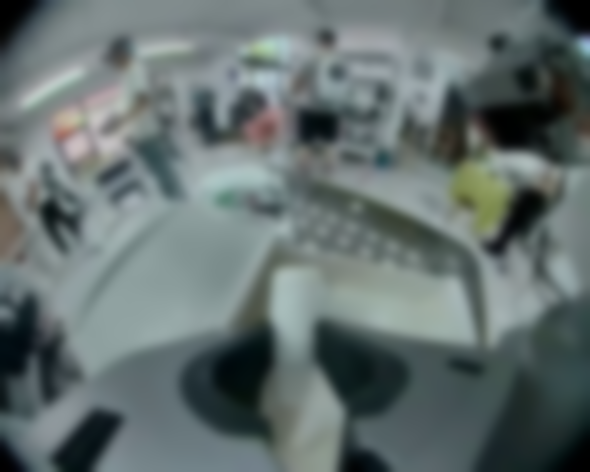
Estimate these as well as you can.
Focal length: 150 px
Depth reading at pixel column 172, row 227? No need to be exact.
14cm.

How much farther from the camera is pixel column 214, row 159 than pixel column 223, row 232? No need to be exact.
250cm.

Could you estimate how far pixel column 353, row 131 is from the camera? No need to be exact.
298cm.

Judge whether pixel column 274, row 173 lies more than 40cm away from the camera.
Nope.

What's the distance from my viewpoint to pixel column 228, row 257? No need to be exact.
12cm.

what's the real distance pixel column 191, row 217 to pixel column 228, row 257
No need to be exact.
8cm.

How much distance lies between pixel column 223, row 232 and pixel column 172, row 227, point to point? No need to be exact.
7cm.

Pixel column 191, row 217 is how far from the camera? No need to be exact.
15cm.

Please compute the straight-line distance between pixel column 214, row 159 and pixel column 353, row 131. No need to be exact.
300cm.

